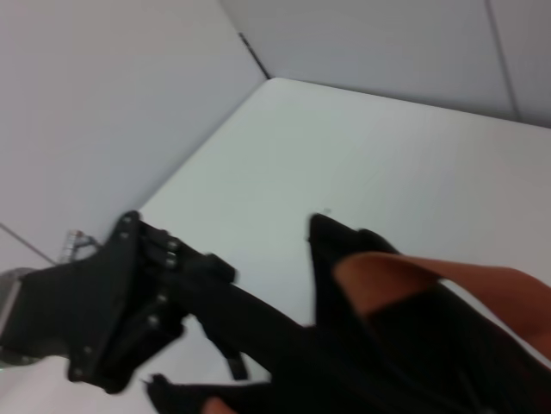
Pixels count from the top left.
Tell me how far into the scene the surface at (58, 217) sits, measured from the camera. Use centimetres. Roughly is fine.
Approximately 69 centimeters.
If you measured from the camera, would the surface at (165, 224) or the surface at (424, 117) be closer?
Looks like the surface at (424, 117).
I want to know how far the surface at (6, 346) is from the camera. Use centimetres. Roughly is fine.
Roughly 24 centimeters.
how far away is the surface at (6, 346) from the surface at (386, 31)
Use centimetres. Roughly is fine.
Just about 44 centimeters.
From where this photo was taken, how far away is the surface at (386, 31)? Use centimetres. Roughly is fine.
Approximately 52 centimeters.
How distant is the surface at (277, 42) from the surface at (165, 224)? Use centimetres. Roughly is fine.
I'd say 28 centimeters.
